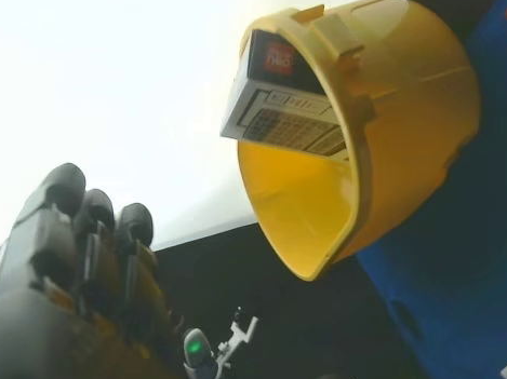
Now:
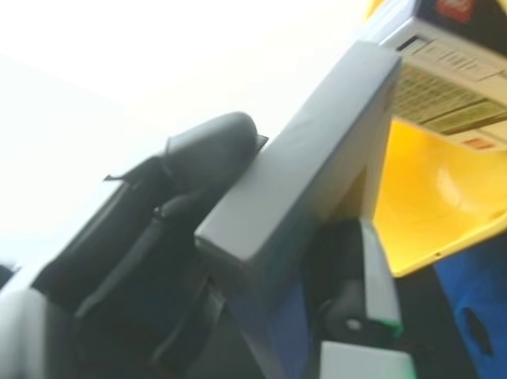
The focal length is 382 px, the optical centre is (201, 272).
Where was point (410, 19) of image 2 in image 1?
[247, 80]
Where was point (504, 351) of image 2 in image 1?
[429, 333]
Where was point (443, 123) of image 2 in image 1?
[320, 147]
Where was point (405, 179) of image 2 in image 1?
[313, 196]
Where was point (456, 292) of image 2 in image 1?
[384, 287]
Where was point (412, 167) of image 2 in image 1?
[317, 185]
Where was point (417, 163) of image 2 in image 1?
[320, 181]
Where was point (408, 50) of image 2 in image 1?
[258, 98]
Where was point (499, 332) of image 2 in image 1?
[422, 316]
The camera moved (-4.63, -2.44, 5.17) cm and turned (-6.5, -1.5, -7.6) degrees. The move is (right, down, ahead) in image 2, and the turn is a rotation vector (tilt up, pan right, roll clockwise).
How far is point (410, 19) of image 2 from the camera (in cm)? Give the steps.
Same point in image 1: (247, 80)
Lens distortion: too large to triangulate
Depth by eye ≈ 17.3 cm
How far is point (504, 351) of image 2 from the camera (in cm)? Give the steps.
Same point in image 1: (429, 333)
Lens distortion: too large to triangulate
Depth by eye ≈ 37.1 cm
